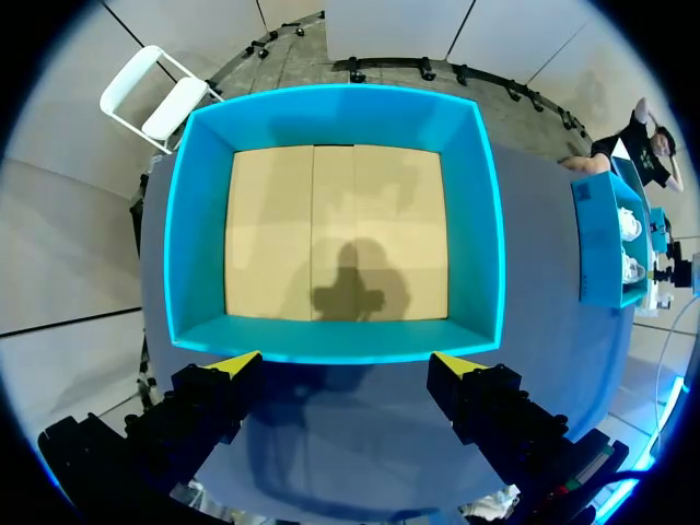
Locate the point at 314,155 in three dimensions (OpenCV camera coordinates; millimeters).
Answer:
(-54, -179, 337)

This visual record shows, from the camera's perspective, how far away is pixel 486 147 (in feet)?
0.675

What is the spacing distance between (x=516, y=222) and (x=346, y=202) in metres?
0.321

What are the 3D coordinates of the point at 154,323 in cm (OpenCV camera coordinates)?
(-39.4, 11.3, 34.0)

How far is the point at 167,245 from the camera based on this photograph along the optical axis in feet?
0.663

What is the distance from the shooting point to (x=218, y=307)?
315 millimetres

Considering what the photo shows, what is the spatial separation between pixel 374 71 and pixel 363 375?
63.80 inches

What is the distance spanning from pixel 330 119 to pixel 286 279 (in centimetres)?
24.0

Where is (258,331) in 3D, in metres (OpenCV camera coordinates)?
(-0.112, 0.080, 0.267)

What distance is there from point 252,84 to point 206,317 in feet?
5.018

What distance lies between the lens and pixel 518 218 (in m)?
0.346

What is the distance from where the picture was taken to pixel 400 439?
34.3 cm

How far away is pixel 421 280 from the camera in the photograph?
1.109 feet

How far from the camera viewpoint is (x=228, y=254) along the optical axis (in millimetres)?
336

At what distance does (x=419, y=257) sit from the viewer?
338mm

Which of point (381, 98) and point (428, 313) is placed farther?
point (428, 313)

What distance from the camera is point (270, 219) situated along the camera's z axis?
0.337 meters

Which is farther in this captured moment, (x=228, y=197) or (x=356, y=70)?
(x=356, y=70)

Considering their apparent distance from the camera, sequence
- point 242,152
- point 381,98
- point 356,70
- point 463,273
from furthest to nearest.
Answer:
point 356,70 > point 242,152 > point 463,273 > point 381,98

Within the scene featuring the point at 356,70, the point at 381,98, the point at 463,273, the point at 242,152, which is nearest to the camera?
the point at 381,98

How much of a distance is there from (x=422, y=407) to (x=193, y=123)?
0.567m

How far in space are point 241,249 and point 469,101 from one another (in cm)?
39.2

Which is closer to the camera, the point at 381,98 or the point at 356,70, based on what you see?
the point at 381,98
